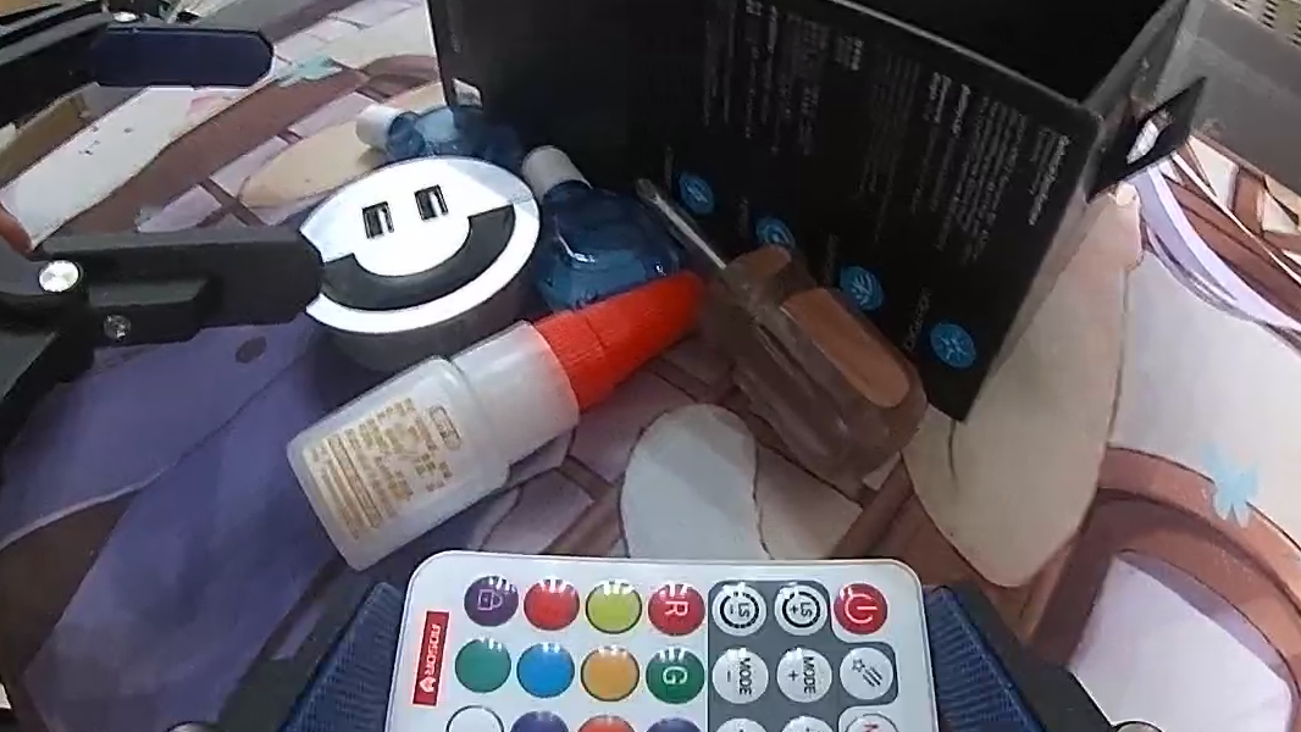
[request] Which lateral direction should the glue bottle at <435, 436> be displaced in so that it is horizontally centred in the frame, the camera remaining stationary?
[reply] Right
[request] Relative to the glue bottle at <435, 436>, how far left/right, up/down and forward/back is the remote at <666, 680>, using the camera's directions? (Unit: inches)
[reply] 1.5 inches to the right / 1.4 inches down / 0.6 inches back
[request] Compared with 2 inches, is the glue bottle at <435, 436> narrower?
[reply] Yes
